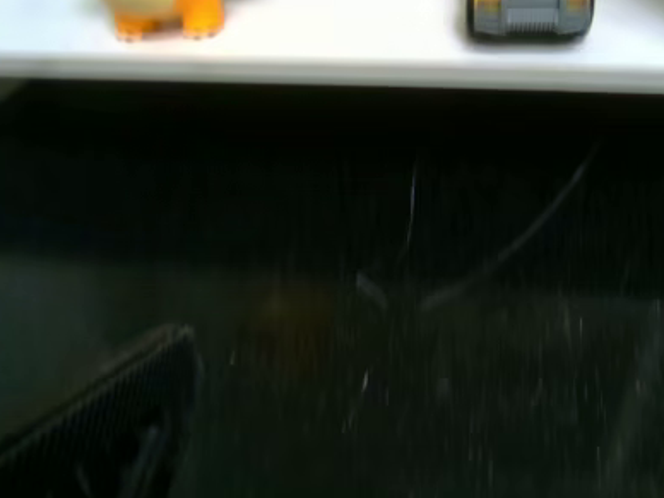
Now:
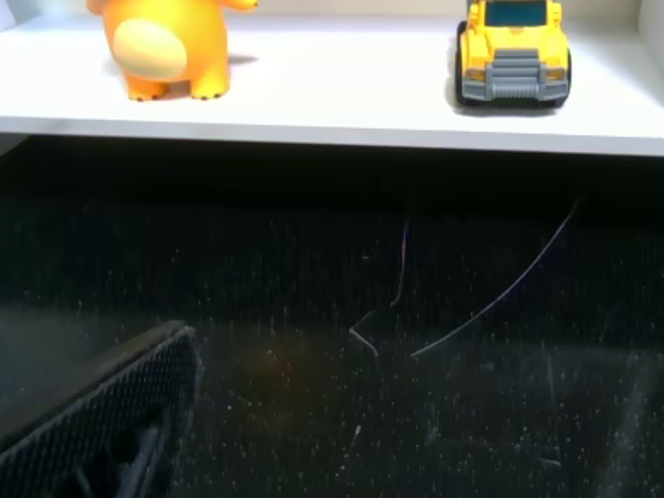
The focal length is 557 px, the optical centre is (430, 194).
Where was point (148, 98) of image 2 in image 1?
[137, 39]
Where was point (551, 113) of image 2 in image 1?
[571, 49]
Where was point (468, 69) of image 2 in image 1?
[480, 0]
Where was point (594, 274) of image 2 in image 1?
[613, 221]
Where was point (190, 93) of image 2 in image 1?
[182, 32]
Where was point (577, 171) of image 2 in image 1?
[595, 115]
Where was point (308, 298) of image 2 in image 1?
[314, 247]
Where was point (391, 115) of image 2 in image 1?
[397, 51]
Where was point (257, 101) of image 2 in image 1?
[254, 39]
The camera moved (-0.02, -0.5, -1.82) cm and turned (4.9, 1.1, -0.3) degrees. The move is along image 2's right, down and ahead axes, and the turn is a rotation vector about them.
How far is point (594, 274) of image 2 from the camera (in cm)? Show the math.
In image 1: (613, 221)
Lens distortion: small
Without the rotation = (613, 221) rotated by (-4.9, -1.1, 0.3) degrees = (602, 270)
Parallax in x = 602 - 594 = 8 px, too small to triangulate
Depth ≈ 34.3 cm
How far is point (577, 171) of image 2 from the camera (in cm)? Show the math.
In image 1: (595, 115)
Lens distortion: small
Without the rotation = (595, 115) rotated by (-4.9, -1.1, 0.3) degrees = (582, 164)
Parallax in y = 164 - 171 = -7 px, too small to triangulate
Depth ≈ 44.6 cm
